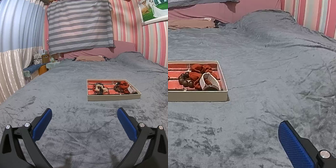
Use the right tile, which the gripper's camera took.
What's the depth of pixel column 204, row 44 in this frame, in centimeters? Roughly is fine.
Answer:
~92 centimeters
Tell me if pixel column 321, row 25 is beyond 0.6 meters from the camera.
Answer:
yes
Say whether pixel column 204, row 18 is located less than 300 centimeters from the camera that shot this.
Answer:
yes
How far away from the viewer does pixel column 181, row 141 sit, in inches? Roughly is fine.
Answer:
~10 inches
